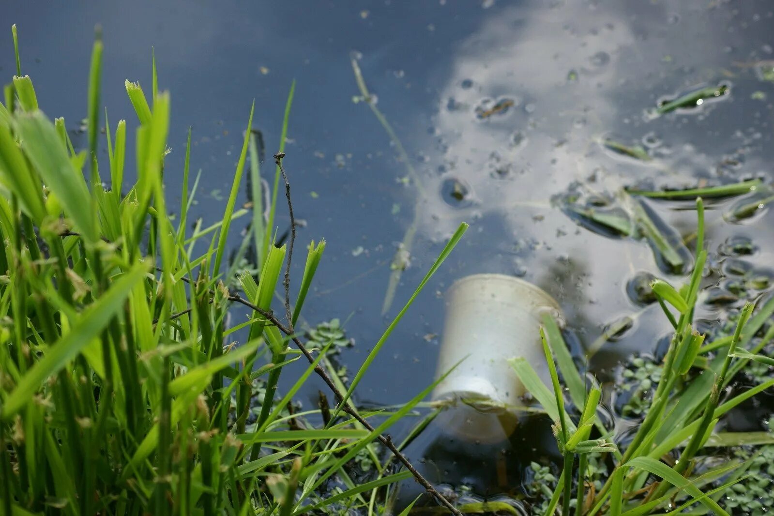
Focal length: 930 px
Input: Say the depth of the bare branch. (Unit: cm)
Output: Approx. 63.7cm.
